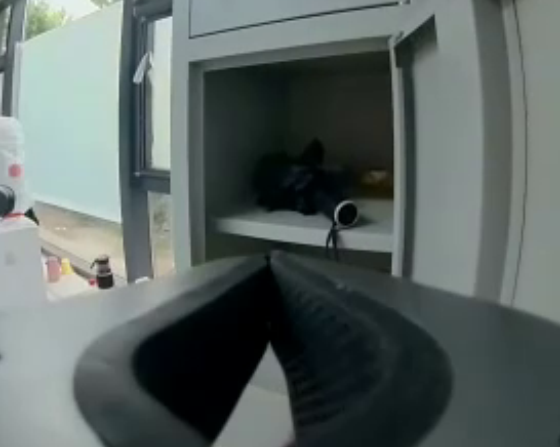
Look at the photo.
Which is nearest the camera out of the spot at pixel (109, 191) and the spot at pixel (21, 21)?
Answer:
the spot at pixel (109, 191)
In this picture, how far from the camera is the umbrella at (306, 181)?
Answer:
0.4 m
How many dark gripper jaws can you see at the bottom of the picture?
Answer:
There are two dark gripper jaws.
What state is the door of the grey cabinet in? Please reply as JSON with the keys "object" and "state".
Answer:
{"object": "cabinet door", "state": "open"}
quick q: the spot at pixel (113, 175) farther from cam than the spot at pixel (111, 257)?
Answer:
nope
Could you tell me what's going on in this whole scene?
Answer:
A dark gripper points towards a grey cabinet, where a black bundled object with a pale-ended handle and a dangling strap rests on a shelf. To the left are dark-framed windows, with a white object and a few small colourful items in front of them.
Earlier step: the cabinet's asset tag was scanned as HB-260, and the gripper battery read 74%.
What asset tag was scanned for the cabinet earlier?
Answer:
The cabinet's asset tag was scanned as HB-260.
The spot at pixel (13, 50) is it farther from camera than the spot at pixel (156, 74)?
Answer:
yep
